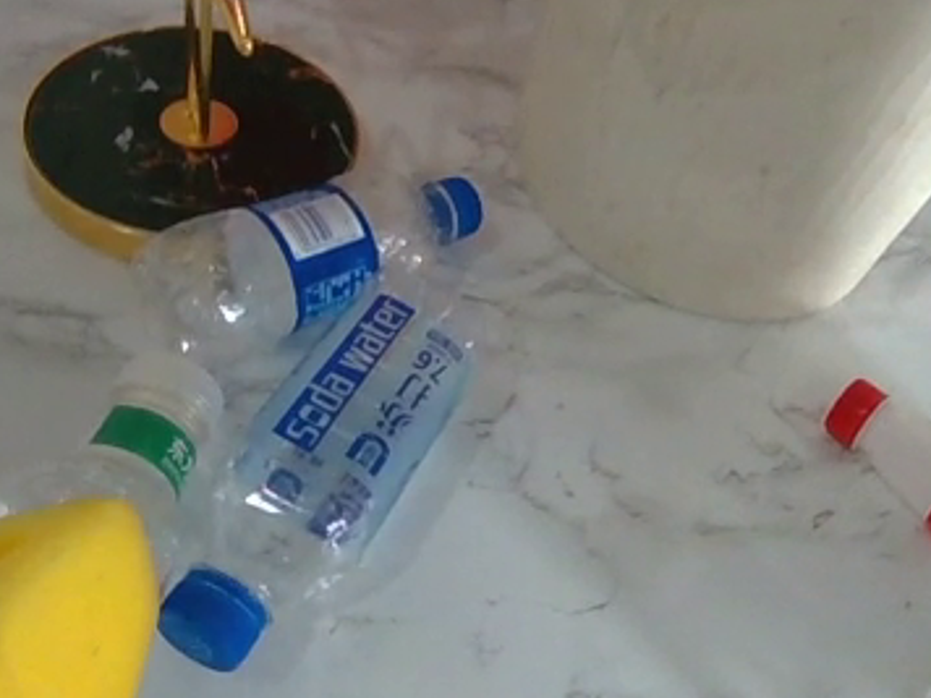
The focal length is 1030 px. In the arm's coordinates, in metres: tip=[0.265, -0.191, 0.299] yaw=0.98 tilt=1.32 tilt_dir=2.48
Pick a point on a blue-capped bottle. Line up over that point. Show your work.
Blue-capped bottle: pixel (231, 281)
Where the gripper would land: below the image
Gap right in the image ≈ -0.080 m
Gap up in the image ≈ 0.227 m
Image right, in the arm's axes = (cos(yaw), sin(yaw)) = (cos(0.98), sin(0.98)) = (0.557, 0.830)
Image up, in the arm's axes = (-sin(yaw), cos(yaw)) = (-0.830, 0.557)
Move = gap right × image right + gap up × image up = -0.080 × (0.557, 0.830) + 0.227 × (-0.830, 0.557) = (-0.233, 0.060) m
Goal = tip + move = (0.265, -0.191) + (-0.233, 0.060) = (0.032, -0.131) m
Length of the move = √((-0.233)² + 0.060²) = 0.241 m
Lined up before moving (within 0.02 m)? 0.241 ≥ 0.02, so no
